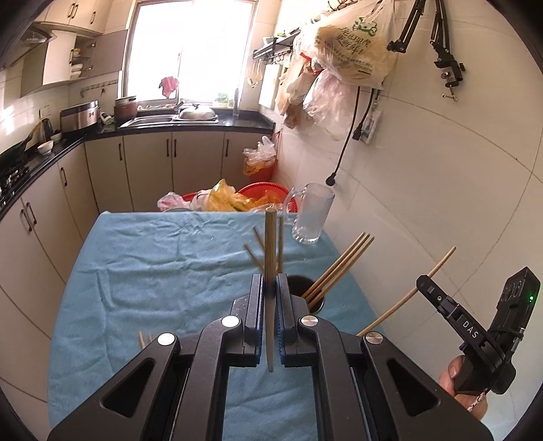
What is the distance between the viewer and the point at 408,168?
435mm

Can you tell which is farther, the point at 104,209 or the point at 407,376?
the point at 104,209

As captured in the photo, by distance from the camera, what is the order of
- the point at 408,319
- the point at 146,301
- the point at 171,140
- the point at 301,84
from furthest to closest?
the point at 171,140 > the point at 301,84 > the point at 408,319 > the point at 146,301

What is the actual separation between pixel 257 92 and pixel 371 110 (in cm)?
139.3

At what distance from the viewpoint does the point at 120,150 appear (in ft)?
3.688

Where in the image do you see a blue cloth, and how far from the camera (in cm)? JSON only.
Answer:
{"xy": [170, 265], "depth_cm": 42.3}

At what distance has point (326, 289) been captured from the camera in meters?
0.315

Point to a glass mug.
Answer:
(312, 217)

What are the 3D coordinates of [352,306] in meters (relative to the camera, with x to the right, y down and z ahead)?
(0.189, 0.184, 0.427)

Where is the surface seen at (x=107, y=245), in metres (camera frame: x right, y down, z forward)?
(-0.413, 0.049, 0.413)

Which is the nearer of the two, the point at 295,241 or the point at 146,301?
the point at 146,301

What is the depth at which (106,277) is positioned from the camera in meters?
0.344

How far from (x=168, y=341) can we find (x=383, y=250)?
0.600 m

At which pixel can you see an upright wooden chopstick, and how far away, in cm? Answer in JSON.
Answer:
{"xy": [270, 244], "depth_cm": 12.7}

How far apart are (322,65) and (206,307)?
0.705 meters

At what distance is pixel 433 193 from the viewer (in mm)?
370

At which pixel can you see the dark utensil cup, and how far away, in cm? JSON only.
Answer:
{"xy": [298, 284], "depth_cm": 34.6}

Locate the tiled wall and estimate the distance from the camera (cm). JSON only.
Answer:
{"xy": [441, 204], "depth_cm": 35.1}

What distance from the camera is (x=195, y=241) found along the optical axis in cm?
50.1

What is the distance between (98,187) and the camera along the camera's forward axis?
1.216m

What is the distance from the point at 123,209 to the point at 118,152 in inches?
19.55

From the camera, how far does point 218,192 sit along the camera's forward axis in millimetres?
849
